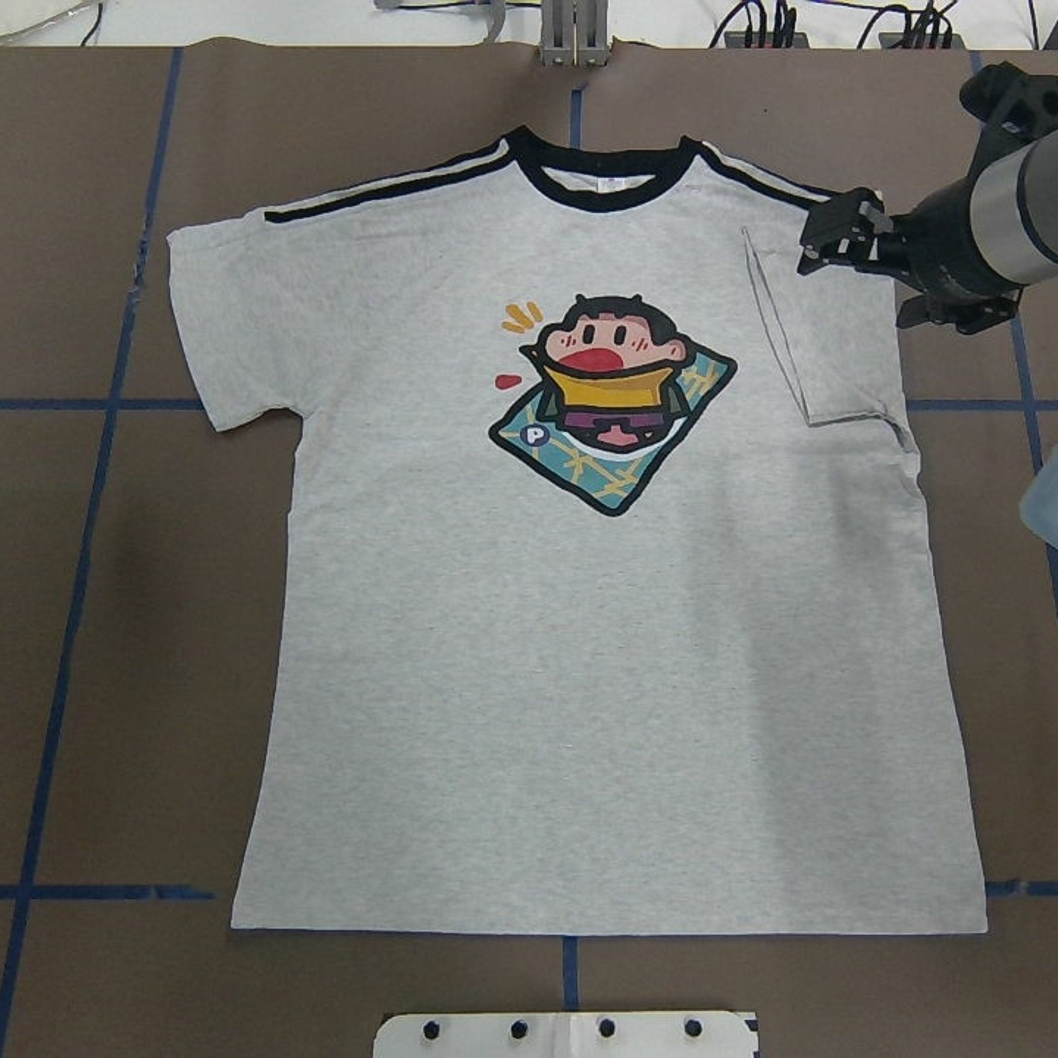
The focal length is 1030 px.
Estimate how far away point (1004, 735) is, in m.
0.798
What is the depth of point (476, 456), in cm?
87.1
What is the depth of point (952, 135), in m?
1.011
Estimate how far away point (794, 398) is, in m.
0.900
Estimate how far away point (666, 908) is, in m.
0.747
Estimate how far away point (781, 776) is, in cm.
78.5
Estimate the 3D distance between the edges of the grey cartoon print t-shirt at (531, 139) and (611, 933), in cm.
71.1
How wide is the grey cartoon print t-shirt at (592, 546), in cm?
55.1
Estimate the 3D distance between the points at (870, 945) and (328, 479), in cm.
55.9
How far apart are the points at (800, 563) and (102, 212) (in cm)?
72.6
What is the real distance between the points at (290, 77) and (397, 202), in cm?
19.0
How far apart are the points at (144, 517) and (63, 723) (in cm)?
17.5
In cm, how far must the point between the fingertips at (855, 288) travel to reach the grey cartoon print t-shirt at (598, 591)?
30.8
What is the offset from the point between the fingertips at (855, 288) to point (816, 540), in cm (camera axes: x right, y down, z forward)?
-1.3, 19.0, 8.0
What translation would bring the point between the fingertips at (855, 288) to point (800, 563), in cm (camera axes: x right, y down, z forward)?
-2.8, 21.0, 7.4
